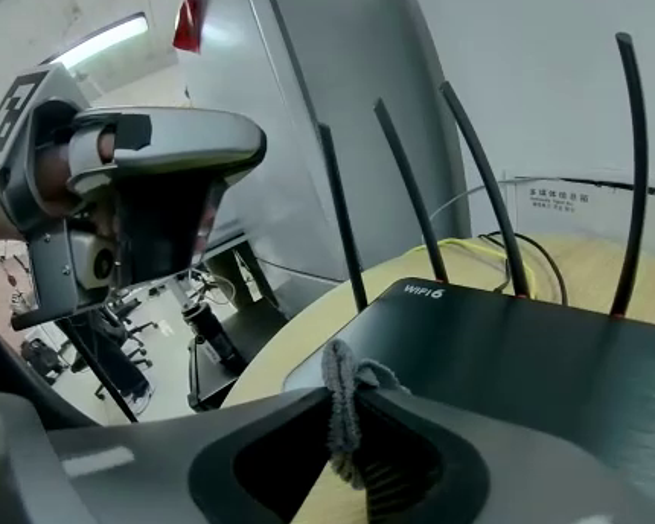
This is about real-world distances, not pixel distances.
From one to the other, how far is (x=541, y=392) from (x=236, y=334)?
83.0 cm

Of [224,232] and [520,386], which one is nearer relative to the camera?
[520,386]

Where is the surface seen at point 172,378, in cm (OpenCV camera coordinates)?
(-113.4, 81.6, 139.4)

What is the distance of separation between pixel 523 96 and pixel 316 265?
1.610ft

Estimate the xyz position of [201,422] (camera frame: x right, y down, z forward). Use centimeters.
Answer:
(-4.4, 5.3, 6.3)

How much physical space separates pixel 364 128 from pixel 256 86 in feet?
0.709

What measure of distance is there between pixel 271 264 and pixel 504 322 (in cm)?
64.1

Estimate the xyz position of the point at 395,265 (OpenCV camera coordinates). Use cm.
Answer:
(10.9, 0.5, 35.9)

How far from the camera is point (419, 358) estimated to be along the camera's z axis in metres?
0.136

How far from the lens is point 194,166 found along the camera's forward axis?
112mm

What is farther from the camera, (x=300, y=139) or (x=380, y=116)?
(x=300, y=139)

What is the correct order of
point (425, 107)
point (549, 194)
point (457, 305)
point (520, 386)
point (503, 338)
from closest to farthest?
point (520, 386) < point (503, 338) < point (457, 305) < point (549, 194) < point (425, 107)

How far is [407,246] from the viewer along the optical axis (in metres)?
0.546

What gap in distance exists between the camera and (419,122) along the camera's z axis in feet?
1.756

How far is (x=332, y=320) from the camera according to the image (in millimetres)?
283

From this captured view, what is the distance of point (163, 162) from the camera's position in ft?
0.322

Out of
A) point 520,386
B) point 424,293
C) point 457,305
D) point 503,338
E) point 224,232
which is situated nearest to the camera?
point 520,386

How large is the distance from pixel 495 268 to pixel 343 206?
217 millimetres

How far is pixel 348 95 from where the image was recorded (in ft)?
1.275

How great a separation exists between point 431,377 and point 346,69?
516 millimetres

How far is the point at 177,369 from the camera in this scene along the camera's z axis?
4.845 ft

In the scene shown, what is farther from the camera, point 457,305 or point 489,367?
point 457,305

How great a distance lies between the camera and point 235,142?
11.2cm
